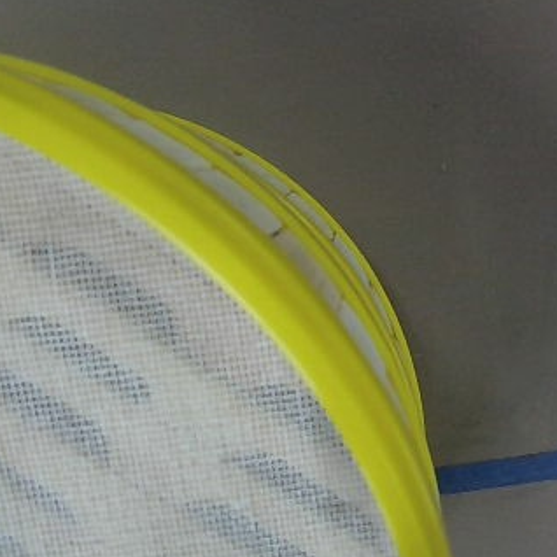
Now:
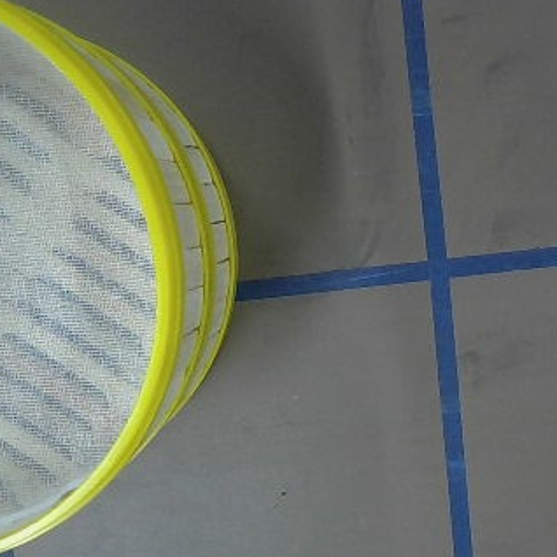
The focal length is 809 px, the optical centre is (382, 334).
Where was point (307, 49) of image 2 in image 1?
[532, 122]
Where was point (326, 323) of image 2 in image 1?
[550, 524]
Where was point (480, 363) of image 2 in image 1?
out of view
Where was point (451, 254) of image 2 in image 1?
out of view
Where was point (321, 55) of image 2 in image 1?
[554, 129]
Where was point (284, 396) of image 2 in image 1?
out of view
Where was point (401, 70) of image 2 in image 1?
out of view
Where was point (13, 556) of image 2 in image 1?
out of view
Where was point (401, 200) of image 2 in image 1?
out of view
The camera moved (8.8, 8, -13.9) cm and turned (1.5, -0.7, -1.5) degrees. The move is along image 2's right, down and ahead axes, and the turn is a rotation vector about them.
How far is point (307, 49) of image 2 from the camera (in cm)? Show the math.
Same point in image 1: (532, 122)
Lens distortion: small
Corrected for the turn = (532, 122) rotated by (-1.5, 0.7, 1.5) degrees = (546, 148)
Parallax in x = 546 − 307 = 239 px
Pixels from centre = 546 − 382 = 164 px
Depth = (focal length × move right − pixels from centre × move ahead) ÷ parallax = (809 × 8.8 − 164 × (-13.9)) ÷ 239 = (7119.2 − (-2279.6)) ÷ 239 = 9398.8 ÷ 239 = 39.3 cm
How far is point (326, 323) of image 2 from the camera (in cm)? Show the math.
Same point in image 1: (550, 524)
Lens distortion: small
Corrected for the turn = (550, 524) rotated by (-1.5, 0.7, 1.5) degrees = (556, 552)
Parallax in x = 556 − 326 = 230 px
Pixels from centre = 556 − 382 = 174 px
Depth = (focal length × move right − pixels from centre × move ahead) ÷ parallax = (809 × 8.8 − 174 × (-13.9)) ÷ 230 = (7119.2 − (-2418.6)) ÷ 230 = 9537.8 ÷ 230 = 41.5 cm
